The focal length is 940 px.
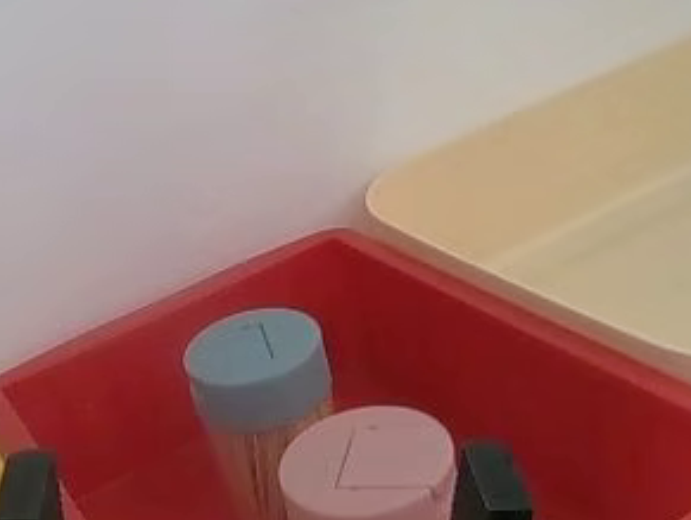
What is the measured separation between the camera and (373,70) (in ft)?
1.58

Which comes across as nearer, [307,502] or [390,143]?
[307,502]

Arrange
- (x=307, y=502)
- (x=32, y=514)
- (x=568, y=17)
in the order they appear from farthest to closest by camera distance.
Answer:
(x=568, y=17) → (x=307, y=502) → (x=32, y=514)

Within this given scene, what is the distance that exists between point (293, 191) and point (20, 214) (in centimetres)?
13.7

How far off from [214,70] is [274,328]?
14.3cm

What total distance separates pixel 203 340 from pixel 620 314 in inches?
9.75

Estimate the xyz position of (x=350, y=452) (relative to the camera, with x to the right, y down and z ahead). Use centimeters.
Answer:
(0.1, 5.7, 27.7)

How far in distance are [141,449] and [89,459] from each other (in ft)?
0.08

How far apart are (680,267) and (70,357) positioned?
330 millimetres

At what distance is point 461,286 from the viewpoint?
39.7 cm

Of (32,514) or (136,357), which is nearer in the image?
(32,514)

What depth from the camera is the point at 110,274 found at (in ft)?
1.40

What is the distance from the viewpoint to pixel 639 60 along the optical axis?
0.58 m

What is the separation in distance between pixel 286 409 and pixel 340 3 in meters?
0.22

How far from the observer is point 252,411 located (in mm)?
320

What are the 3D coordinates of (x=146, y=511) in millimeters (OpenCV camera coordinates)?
(-87, 110, 395)

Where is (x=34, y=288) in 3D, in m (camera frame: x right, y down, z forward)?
(-0.138, 0.012, 0.406)

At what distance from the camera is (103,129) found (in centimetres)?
40.8

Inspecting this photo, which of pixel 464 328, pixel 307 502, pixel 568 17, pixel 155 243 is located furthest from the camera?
pixel 568 17

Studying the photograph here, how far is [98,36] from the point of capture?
0.40 m

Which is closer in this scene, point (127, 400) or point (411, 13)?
point (127, 400)

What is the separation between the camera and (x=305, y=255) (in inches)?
17.61

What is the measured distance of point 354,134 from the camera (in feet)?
1.59
